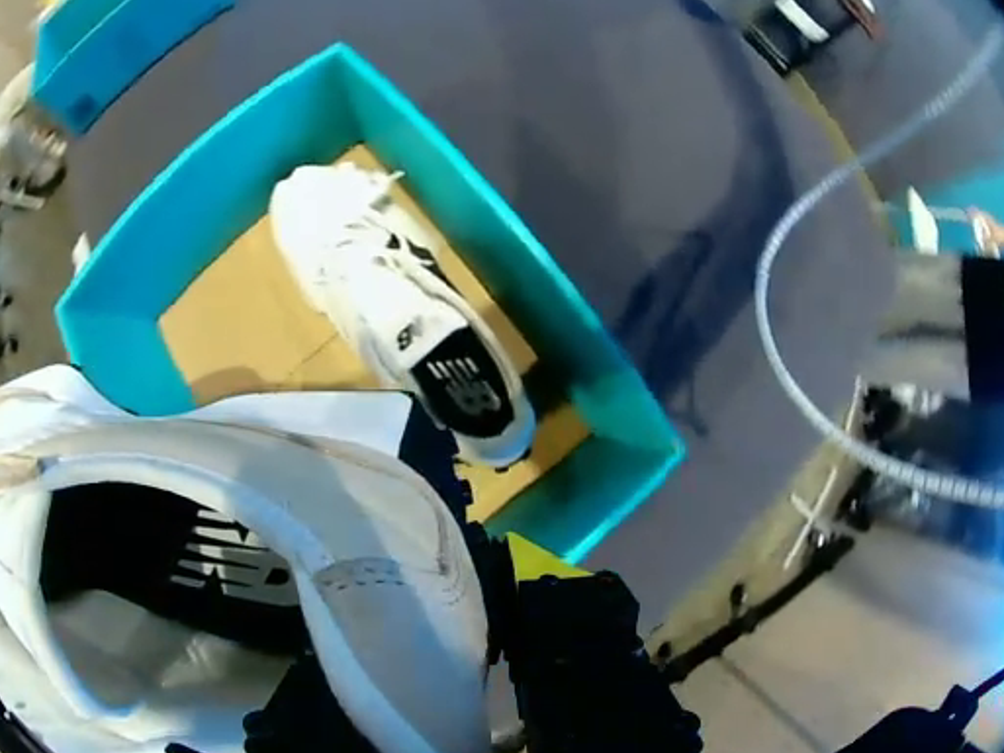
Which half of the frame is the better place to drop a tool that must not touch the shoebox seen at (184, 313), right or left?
Right

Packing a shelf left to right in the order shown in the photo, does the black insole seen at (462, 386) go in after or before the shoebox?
After

